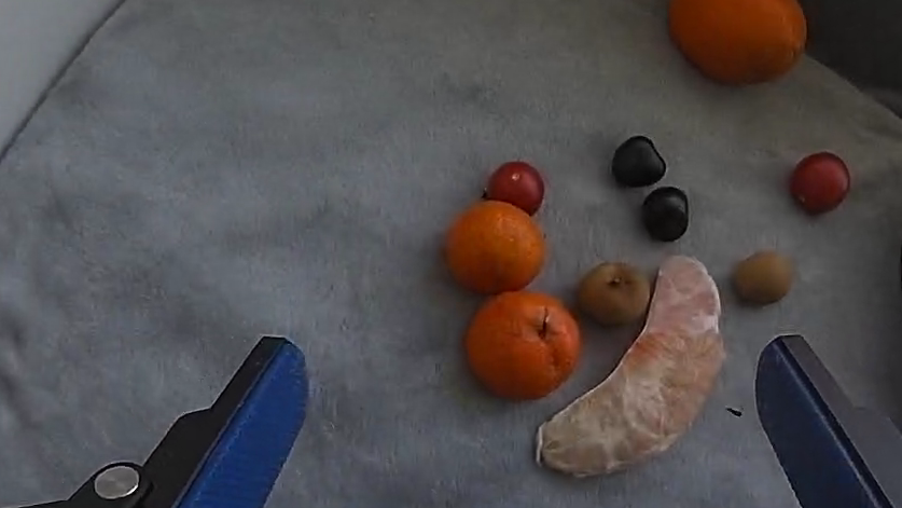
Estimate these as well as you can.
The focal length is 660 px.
Suppose the small orange mandarins seen at 496,247 is centered in the frame; which way should the camera turn to center the peeled pale-orange citrus segment seen at 639,387 instead, left or right?

Right.

If you cropped rows off the top of the photo one at a time, which of the small orange mandarins seen at 496,247 or the peeled pale-orange citrus segment seen at 639,387 would disappear first?

The small orange mandarins.

When the wrist drifts right in the image from above the peeled pale-orange citrus segment seen at 639,387, is it going toward or away from the small orange mandarins seen at 496,247?

Away from.

If you pan a magnifier downward starting at the photo's top edge, which of the small orange mandarins seen at 496,247 or the peeled pale-orange citrus segment seen at 639,387 does it pass over first?

The small orange mandarins.

